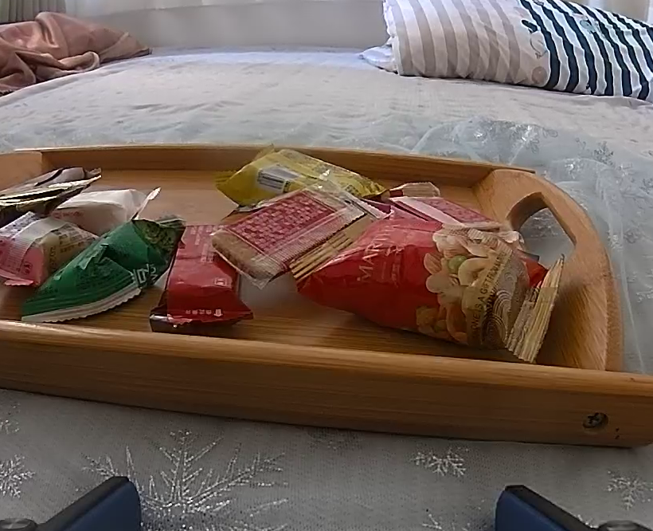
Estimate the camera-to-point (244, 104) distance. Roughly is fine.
690 mm
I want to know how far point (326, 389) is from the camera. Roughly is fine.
166 mm
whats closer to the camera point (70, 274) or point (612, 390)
Point (612, 390)
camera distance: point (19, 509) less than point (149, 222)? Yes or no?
Yes
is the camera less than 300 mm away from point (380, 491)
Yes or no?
Yes
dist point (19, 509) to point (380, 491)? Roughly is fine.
99 mm
